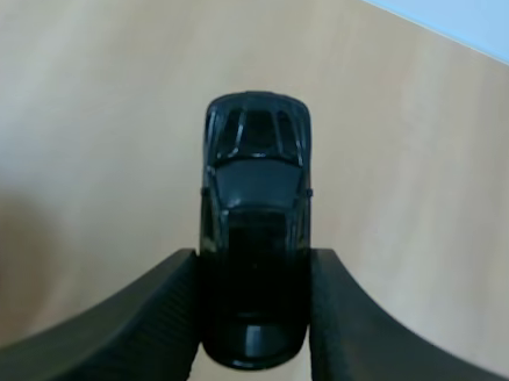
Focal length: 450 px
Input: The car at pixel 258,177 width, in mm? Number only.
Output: 26
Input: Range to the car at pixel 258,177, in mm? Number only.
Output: 105
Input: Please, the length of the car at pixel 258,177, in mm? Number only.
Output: 66
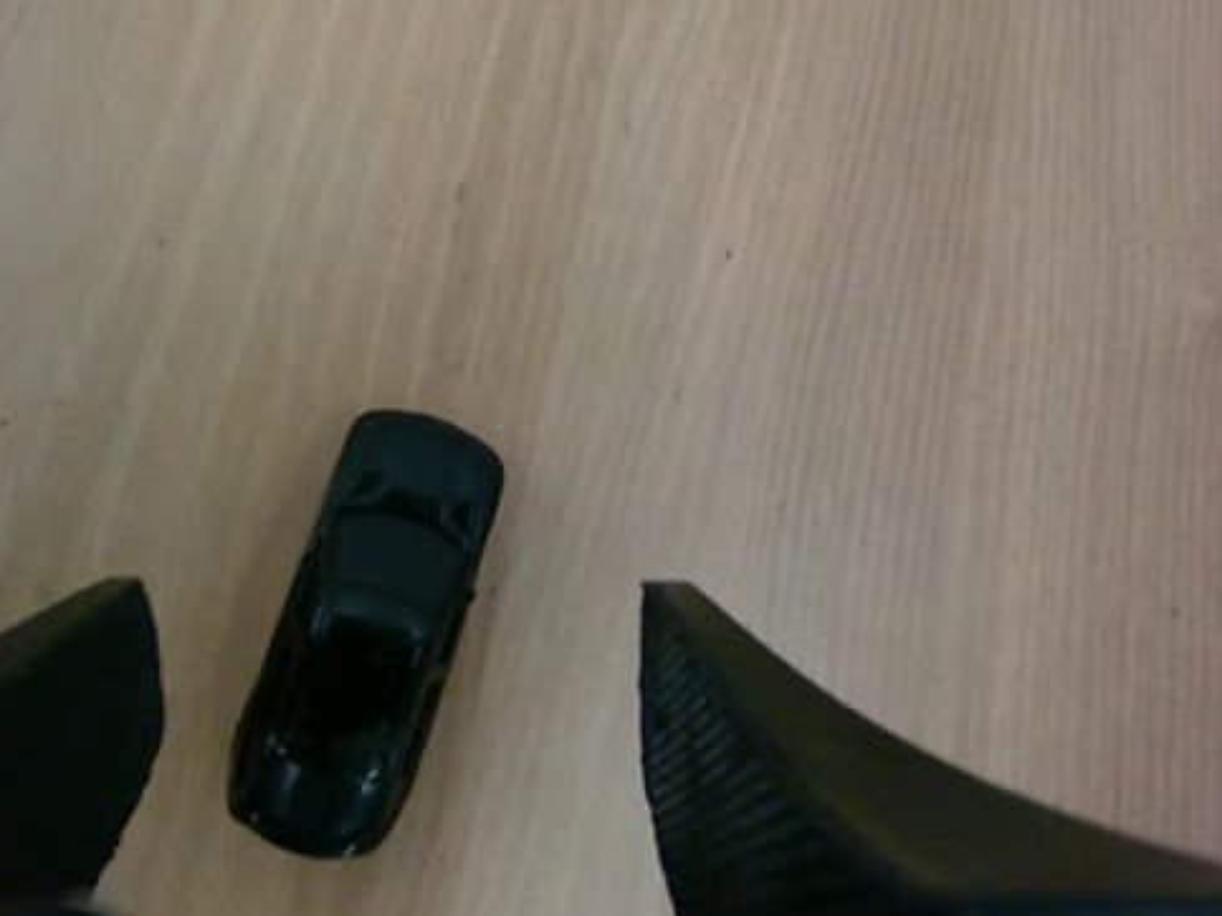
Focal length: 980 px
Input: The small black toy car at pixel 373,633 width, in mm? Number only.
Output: 27
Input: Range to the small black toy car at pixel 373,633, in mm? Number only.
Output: 145
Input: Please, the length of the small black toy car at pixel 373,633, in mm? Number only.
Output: 68
